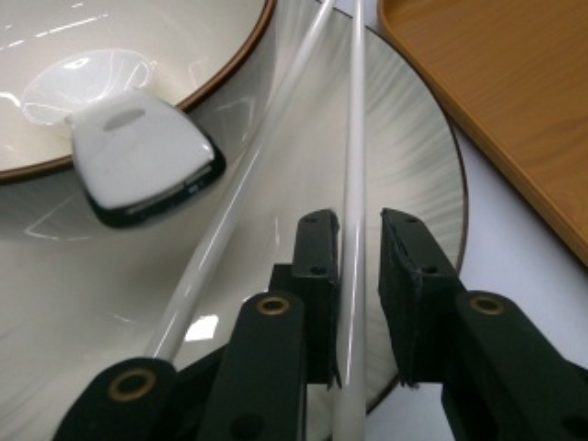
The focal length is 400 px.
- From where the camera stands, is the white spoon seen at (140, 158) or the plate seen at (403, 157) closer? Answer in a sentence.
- Between the white spoon seen at (140, 158) and the plate seen at (403, 157), the one more in the foreground is the white spoon.
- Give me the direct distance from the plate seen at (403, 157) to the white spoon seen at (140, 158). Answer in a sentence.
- The Euclidean distance from the plate seen at (403, 157) to the white spoon seen at (140, 158) measures 4.2 inches.
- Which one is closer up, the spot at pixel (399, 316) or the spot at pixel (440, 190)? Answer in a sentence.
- From the camera's viewpoint, the closer of the spot at pixel (399, 316) and the spot at pixel (440, 190) is the spot at pixel (399, 316).
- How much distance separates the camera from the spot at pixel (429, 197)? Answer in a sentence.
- The spot at pixel (429, 197) appears at a camera distance of 5.0 inches.
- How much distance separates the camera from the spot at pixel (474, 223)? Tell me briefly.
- The depth of the spot at pixel (474, 223) is 5.7 inches.
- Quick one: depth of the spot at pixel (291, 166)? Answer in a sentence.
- From where the picture was taken, the spot at pixel (291, 166) is about 5.9 inches away.
